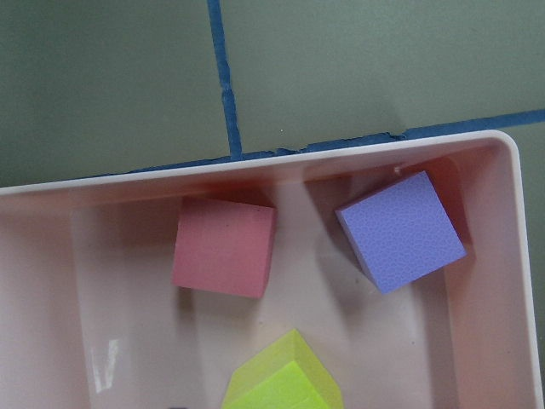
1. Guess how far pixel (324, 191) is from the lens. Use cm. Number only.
32.1
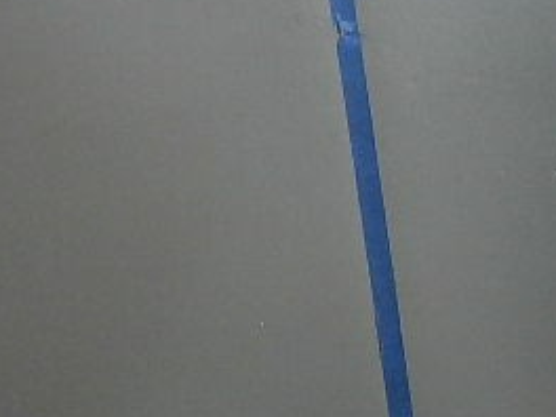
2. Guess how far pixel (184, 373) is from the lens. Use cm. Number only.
41.0
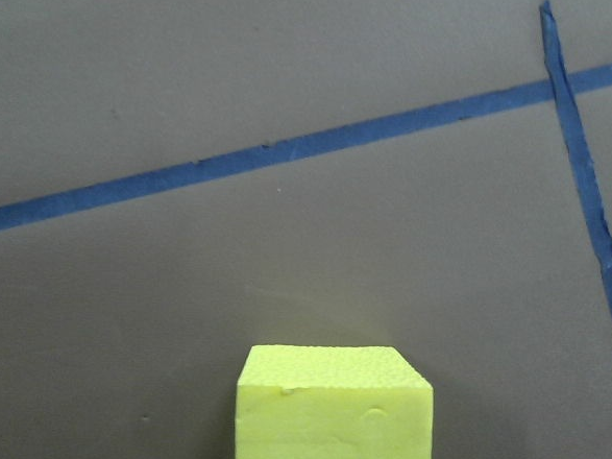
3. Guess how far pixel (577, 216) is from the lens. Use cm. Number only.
21.4
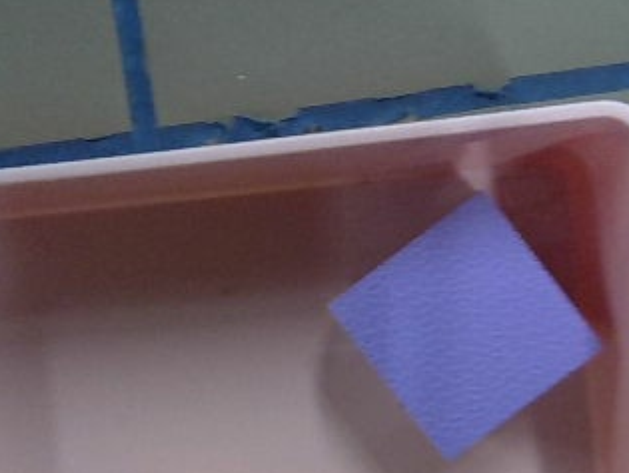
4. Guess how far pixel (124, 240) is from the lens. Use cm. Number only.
35.9
